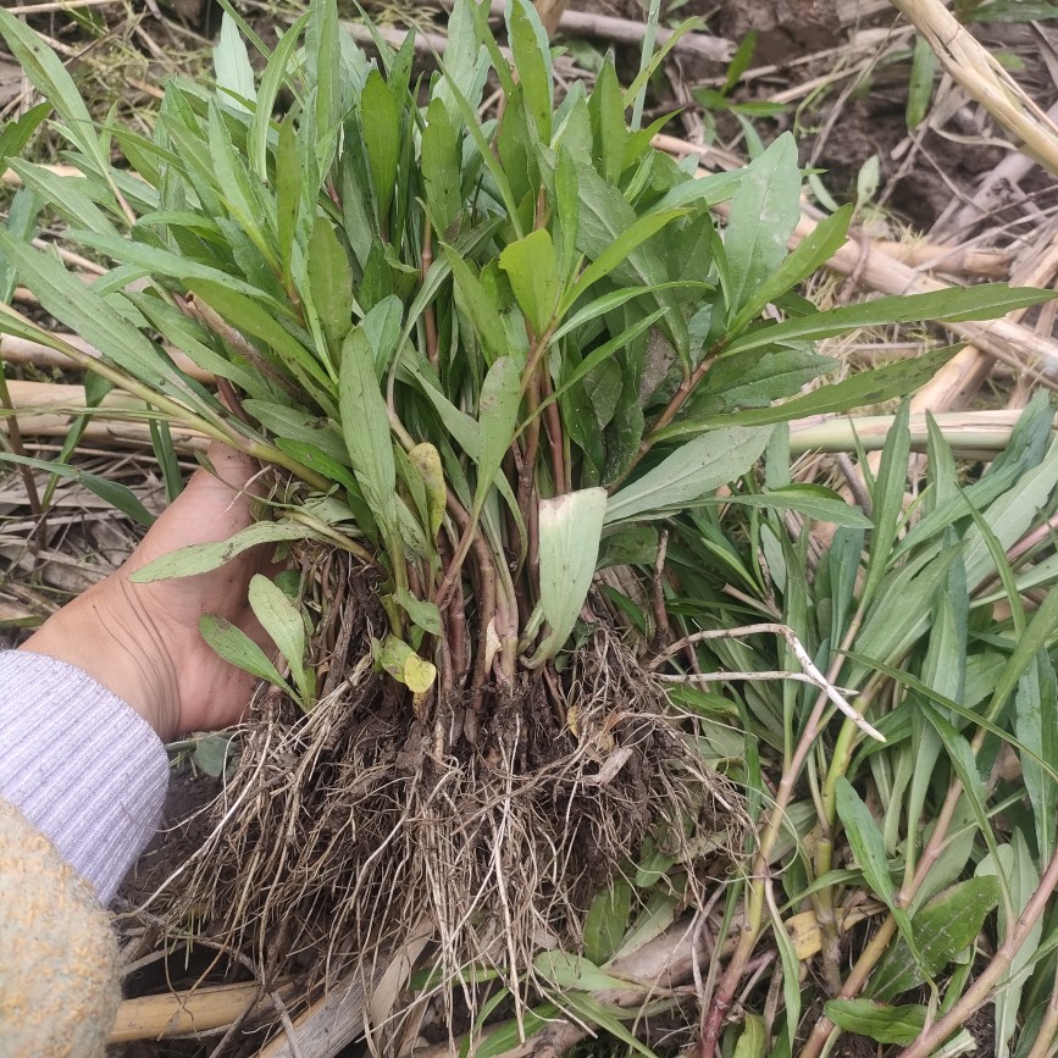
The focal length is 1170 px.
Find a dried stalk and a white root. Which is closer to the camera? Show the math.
Dried stalk: at (184, 1012), depth: about 59.8 cm
White root: at (801, 660), depth: about 50.7 cm
Compare the depths: 50.7 < 59.8
Closer: white root
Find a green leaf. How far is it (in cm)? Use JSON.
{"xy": [829, 397], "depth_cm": 47.7}
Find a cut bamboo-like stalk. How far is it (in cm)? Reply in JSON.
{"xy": [878, 427], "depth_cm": 68.1}
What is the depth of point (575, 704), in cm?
55.0
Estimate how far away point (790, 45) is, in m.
0.901
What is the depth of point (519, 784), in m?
0.536
